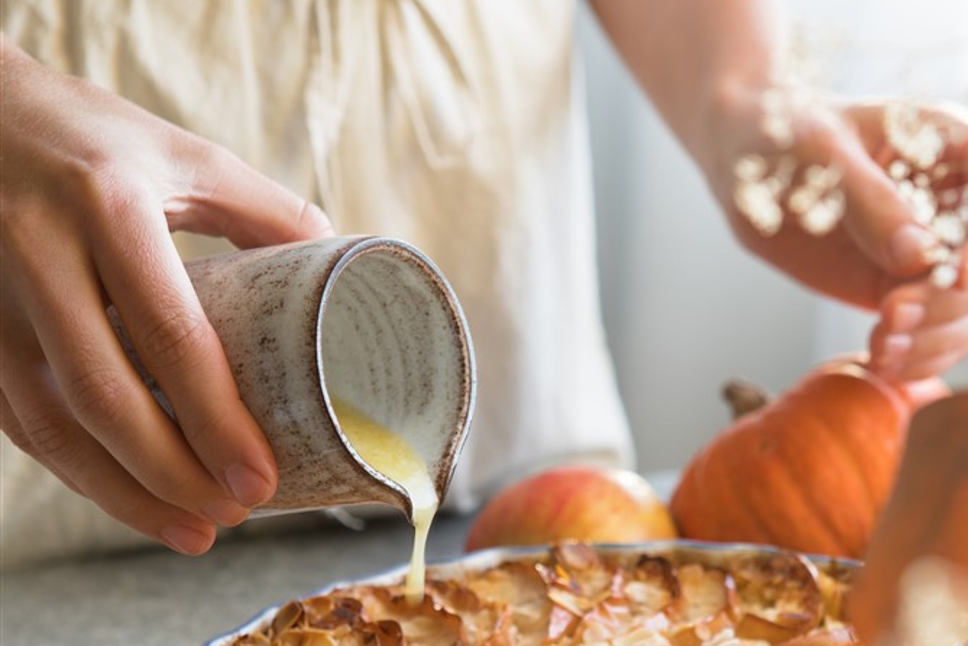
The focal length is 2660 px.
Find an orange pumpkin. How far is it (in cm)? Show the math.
Position in the image: (799, 465)
Endpoints: (679, 526), (912, 406)
Span in pixels = √((912 − 679)² + (526 − 406)²) = 262 px
Real span ≈ 10.5 cm
Depth = focal length × real span ÷ span in pixels = 2660 × 10.5 ÷ 262 = 106.6 cm
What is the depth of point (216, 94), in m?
1.10
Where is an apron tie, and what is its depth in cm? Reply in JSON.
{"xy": [400, 22], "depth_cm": 112.6}
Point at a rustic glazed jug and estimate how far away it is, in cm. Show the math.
Position in the image: (340, 361)
Endpoints: (233, 252), (452, 471)
Span in pixels = √((452 − 233)² + (471 − 252)²) = 310 px
Real span ≈ 9.5 cm
Depth = focal length × real span ÷ span in pixels = 2660 × 9.5 ÷ 310 = 81.5 cm
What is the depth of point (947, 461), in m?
0.60
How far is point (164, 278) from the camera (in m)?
0.79
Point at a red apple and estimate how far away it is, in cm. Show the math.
Position in the image: (573, 510)
Endpoints: (475, 520), (663, 504)
Span in pixels = √((663 − 475)² + (520 − 504)²) = 189 px
Real span ≈ 7.7 cm
Depth = focal length × real span ÷ span in pixels = 2660 × 7.7 ÷ 189 = 108.4 cm
